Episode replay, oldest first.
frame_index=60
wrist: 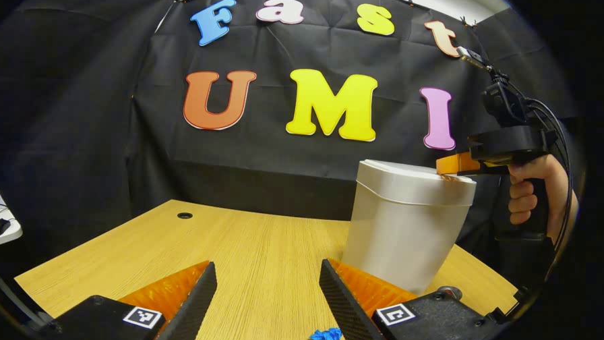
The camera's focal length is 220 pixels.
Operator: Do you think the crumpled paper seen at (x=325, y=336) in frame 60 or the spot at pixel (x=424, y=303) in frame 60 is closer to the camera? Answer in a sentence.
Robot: The crumpled paper seen at (x=325, y=336) in frame 60 and the spot at pixel (x=424, y=303) in frame 60 differ in depth, and the closer of them is the spot at pixel (x=424, y=303) in frame 60.
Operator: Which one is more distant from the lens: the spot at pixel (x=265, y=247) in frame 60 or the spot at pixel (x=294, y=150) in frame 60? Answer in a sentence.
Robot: Comparing the spot at pixel (x=294, y=150) in frame 60 and the spot at pixel (x=265, y=247) in frame 60, the more distant object is the spot at pixel (x=294, y=150) in frame 60.
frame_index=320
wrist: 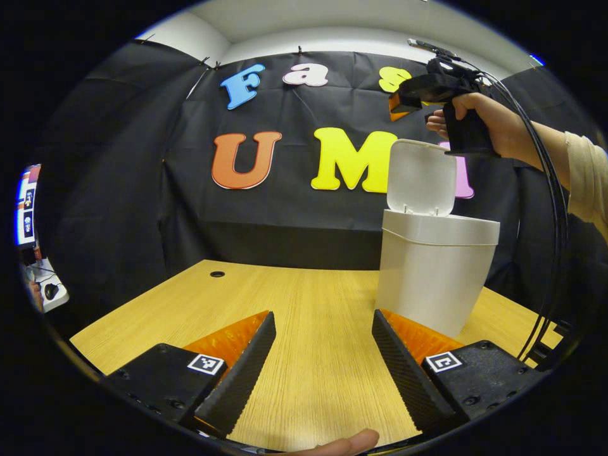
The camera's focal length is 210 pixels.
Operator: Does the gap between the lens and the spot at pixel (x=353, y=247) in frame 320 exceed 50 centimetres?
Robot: Yep.
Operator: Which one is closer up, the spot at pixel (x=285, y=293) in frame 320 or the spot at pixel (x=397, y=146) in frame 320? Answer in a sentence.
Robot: Of the spot at pixel (x=397, y=146) in frame 320 and the spot at pixel (x=285, y=293) in frame 320, the one nearer the lens is the spot at pixel (x=397, y=146) in frame 320.
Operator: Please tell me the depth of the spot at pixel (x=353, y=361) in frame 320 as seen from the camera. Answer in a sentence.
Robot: The estimated depth of the spot at pixel (x=353, y=361) in frame 320 from the camera is 25.6 centimetres.
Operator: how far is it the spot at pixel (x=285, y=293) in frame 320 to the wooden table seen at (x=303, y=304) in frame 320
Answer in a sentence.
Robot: From the spot at pixel (x=285, y=293) in frame 320 to the wooden table seen at (x=303, y=304) in frame 320 it is 7.5 centimetres.
